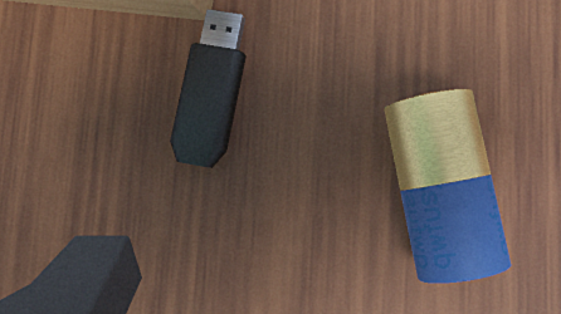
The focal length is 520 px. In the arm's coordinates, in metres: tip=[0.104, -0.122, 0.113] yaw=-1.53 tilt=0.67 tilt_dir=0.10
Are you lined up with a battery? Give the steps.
Battery: at (447, 187)
Spot straight below the gripper: (387, 218)
Gap right in the picture ~ 0.015 m
Gap up in the picture ~ 0.009 m
Picture right, in the arm's axes = (cos(yaw), sin(yaw)) = (cos(-1.53), sin(-1.53)) = (0.041, -0.999)
Picture up, in the arm's axes = (-sin(yaw), cos(yaw)) = (0.999, 0.041)
Move = gap right * picture right + gap up * picture up = 0.015 * (0.041, -0.999) + 0.009 * (0.999, 0.041) = (0.010, -0.015) m
Goal = tip + move = (0.104, -0.122) + (0.010, -0.015) = (0.114, -0.137) m
Distance to move = sqrt(0.010**2 + (-0.015)**2) = 0.018 m
Lined up (within 0.02 m)? 0.018 < 0.02, so yes
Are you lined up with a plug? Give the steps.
Plug: at (209, 91)
Spot straight below the gripper: (387, 218)
Gap right in the picture ~ -0.054 m
Gap up in the picture ~ 0.039 m
Picture right, in the arm's axes = (cos(yaw), sin(yaw)) = (cos(-1.53), sin(-1.53)) = (0.041, -0.999)
Picture up, in the arm's axes = (-sin(yaw), cos(yaw)) = (0.999, 0.041)
Move = gap right * picture right + gap up * picture up = -0.054 * (0.041, -0.999) + 0.039 * (0.999, 0.041) = (0.037, 0.056) m
Goal = tip + move = (0.104, -0.122) + (0.037, 0.056) = (0.141, -0.066) m
Distance to move = sqrt(0.037**2 + 0.056**2) = 0.067 m
Lined up (within 0.02 m)? 0.067 >= 0.02, so no
